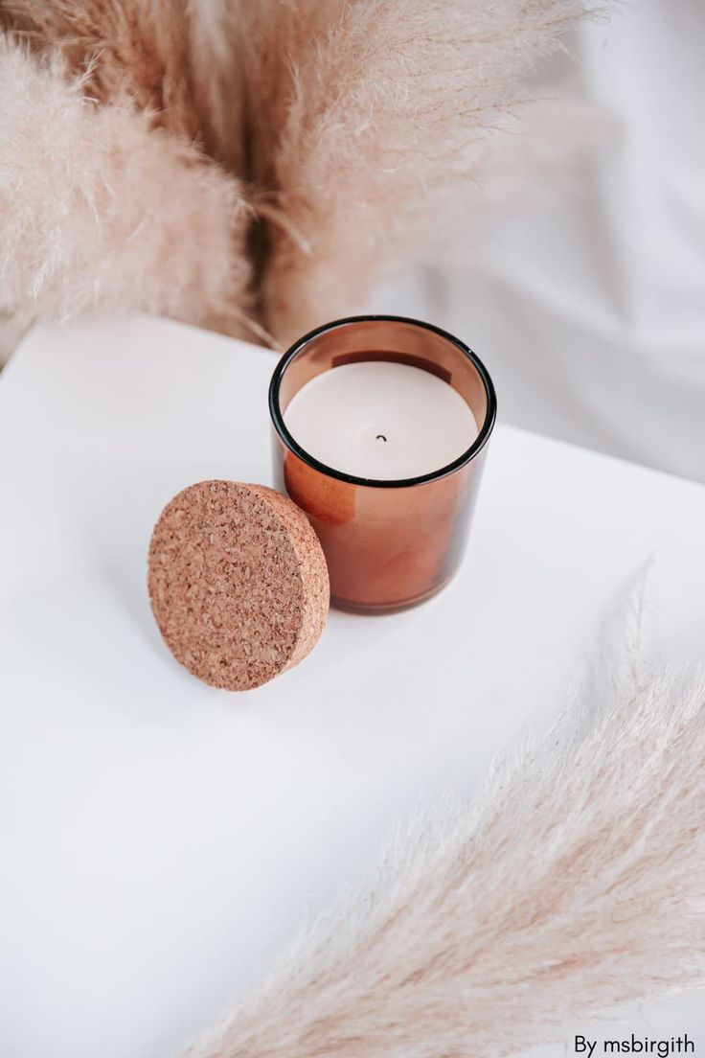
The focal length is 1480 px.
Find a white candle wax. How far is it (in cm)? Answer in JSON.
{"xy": [381, 421], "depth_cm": 54.6}
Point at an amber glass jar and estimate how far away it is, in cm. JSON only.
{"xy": [388, 512], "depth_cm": 51.8}
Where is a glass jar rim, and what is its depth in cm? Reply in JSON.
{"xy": [367, 480], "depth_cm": 50.4}
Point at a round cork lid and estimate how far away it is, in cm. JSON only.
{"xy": [237, 583], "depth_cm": 53.0}
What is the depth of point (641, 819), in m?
0.490
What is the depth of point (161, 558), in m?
0.549
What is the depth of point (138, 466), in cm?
61.2
